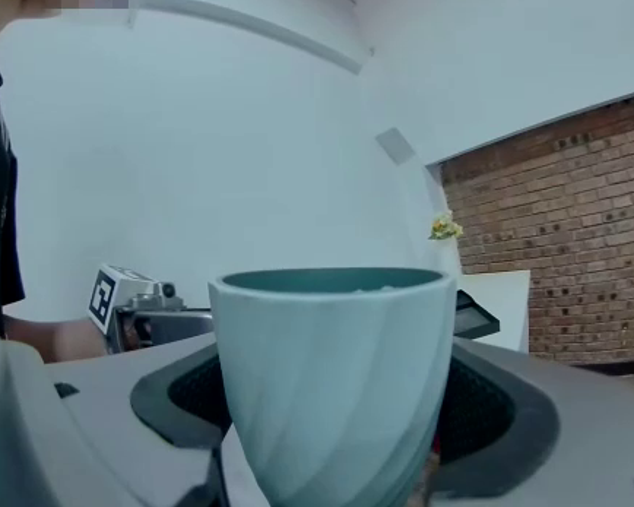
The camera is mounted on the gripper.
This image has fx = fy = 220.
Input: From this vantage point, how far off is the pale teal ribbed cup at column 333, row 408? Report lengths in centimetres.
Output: 6.7
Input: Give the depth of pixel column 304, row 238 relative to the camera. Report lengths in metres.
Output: 0.815
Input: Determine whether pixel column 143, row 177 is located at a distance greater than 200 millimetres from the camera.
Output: yes
